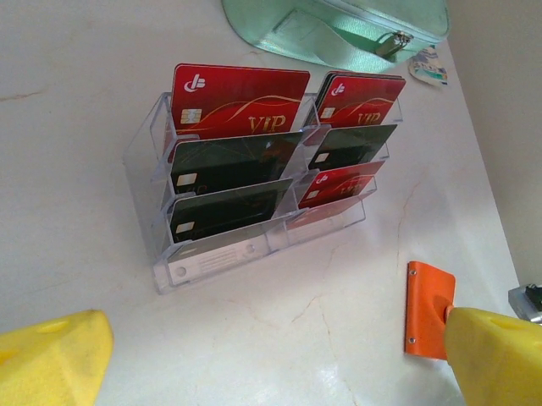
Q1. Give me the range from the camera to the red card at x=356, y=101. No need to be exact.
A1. 9 inches

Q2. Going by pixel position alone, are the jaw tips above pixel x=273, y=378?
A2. yes

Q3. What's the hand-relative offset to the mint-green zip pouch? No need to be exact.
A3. 3 inches right, then 3 inches up, then 12 inches forward

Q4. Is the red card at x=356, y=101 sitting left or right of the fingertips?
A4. right

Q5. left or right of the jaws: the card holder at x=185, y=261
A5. left

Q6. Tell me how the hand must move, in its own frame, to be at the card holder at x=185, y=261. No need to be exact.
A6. 3 inches left, then 3 inches down, then 5 inches forward

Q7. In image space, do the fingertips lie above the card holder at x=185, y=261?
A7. no

